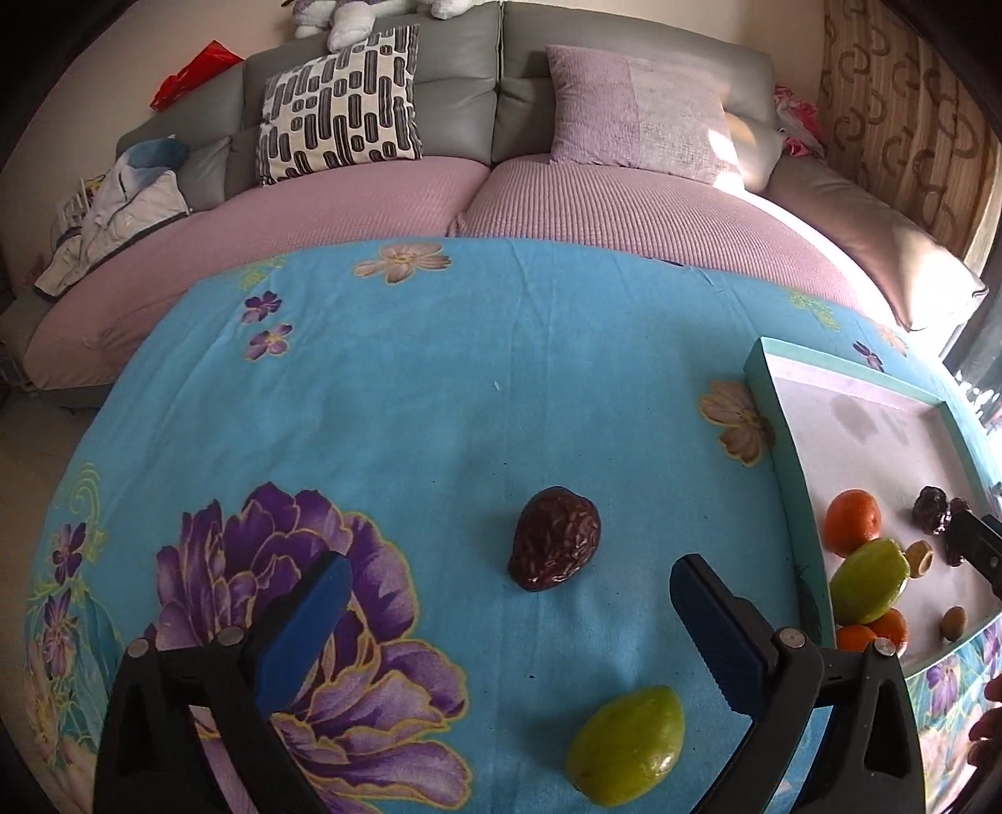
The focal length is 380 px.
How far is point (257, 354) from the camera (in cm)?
24.0
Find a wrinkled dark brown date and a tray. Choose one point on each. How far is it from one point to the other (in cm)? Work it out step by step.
Wrinkled dark brown date: at (558, 530), depth ~ 14.5 cm
Tray: at (822, 399), depth ~ 22.5 cm
Gap across the image ~ 23.6 cm
Depth gap = 22.5 - 14.5 = 8.0 cm
Total distance = sqrt(gap across the image**2 + depth gap**2) = sqrt(23.6**2 + 8.0**2) = 24.9 cm
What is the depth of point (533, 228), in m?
0.396
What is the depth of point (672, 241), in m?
0.380
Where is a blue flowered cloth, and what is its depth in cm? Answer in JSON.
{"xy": [374, 402], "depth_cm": 21.6}
